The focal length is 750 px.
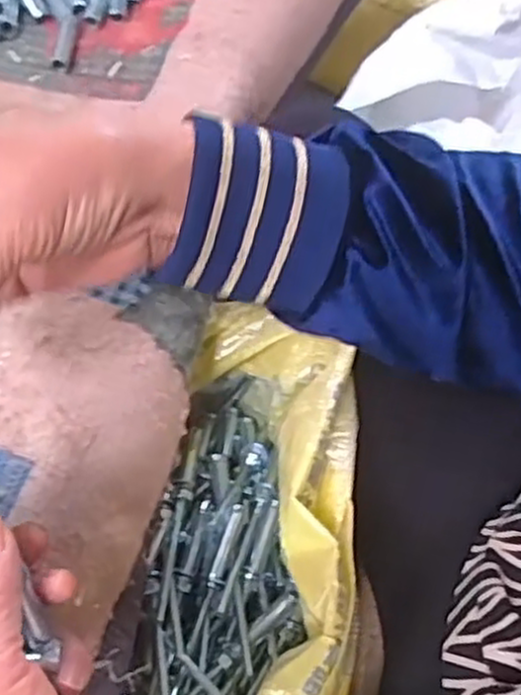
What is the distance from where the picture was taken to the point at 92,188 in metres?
0.275

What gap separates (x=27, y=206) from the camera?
0.268 metres

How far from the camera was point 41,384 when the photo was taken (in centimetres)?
36.2

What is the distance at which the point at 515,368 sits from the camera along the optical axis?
367 millimetres

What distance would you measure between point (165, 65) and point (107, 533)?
12.34 inches

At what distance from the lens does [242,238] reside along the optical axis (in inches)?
12.29

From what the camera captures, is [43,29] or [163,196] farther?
[43,29]

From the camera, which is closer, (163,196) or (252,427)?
(163,196)

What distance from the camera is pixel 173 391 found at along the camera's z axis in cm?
40.8

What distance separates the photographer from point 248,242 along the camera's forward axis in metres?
0.312

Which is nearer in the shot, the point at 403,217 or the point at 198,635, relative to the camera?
the point at 403,217

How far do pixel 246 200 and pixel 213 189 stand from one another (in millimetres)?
15

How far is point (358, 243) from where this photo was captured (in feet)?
1.033

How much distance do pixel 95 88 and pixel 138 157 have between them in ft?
0.846

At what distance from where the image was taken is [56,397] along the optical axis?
14.19 inches

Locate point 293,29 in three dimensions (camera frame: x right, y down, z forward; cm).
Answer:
(1.9, -21.3, 57.7)

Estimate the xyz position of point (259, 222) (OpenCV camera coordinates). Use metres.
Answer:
(-0.002, -0.046, 0.310)

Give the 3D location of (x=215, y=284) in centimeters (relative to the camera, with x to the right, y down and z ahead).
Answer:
(-2.0, -2.5, 32.3)

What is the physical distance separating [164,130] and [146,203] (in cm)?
21.9

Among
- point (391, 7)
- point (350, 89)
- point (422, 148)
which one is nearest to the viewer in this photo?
point (422, 148)

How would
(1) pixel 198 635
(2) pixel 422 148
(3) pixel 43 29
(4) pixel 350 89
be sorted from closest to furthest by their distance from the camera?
(2) pixel 422 148 → (1) pixel 198 635 → (3) pixel 43 29 → (4) pixel 350 89

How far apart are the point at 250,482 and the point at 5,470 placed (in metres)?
0.209

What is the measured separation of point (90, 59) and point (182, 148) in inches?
10.77
